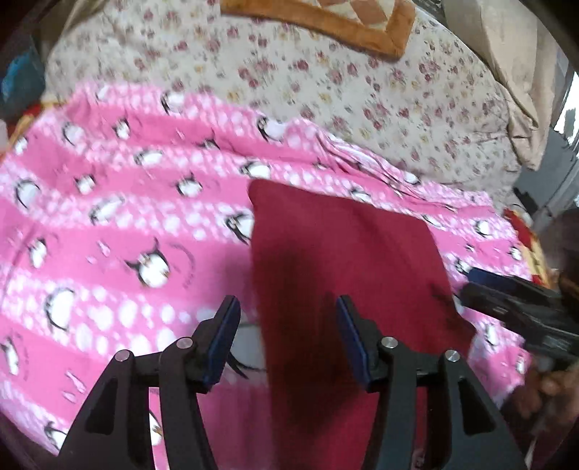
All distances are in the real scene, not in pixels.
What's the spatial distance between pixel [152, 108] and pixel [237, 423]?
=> That's roughly 461 millimeters.
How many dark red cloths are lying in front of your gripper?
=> There is one dark red cloth.
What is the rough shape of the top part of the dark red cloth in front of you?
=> Roughly rectangular
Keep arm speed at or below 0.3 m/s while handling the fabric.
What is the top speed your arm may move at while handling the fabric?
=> 0.3 m/s
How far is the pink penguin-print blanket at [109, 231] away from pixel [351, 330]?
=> I'd say 254 millimeters.
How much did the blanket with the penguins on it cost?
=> Can't tell from the photo
